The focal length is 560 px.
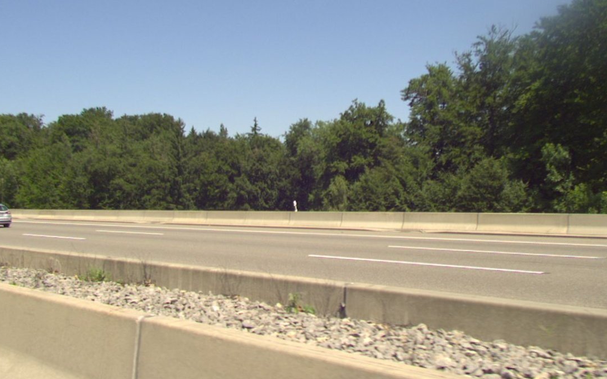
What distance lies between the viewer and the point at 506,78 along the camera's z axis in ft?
206

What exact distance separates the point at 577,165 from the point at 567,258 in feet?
136

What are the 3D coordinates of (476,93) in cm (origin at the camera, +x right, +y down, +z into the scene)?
(1966, -1059, 6462)

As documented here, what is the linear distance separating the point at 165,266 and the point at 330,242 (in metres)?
7.97

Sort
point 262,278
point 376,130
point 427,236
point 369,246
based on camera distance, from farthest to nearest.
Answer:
point 376,130 → point 427,236 → point 369,246 → point 262,278

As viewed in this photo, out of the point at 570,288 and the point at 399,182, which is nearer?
the point at 570,288

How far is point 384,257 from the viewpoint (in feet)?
47.1

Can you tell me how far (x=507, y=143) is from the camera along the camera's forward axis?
206ft

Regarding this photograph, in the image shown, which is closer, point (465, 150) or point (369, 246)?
point (369, 246)

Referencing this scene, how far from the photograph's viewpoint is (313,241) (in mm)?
20070

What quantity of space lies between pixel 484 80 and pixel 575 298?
6250 cm

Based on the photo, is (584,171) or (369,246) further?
(584,171)

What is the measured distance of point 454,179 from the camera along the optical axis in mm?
57061

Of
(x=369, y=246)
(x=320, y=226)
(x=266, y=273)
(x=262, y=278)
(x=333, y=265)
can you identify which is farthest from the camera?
(x=320, y=226)

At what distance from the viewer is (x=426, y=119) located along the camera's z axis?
72148 millimetres

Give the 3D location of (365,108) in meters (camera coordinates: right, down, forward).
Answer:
(7.82, -10.04, 71.39)

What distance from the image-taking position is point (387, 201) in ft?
203

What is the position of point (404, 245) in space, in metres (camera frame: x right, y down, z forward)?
(3.19, 1.73, 17.77)

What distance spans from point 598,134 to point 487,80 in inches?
740

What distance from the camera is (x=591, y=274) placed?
419 inches

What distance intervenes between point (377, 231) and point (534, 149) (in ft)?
106

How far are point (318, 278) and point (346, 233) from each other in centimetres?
1407

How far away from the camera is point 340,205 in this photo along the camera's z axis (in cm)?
6769
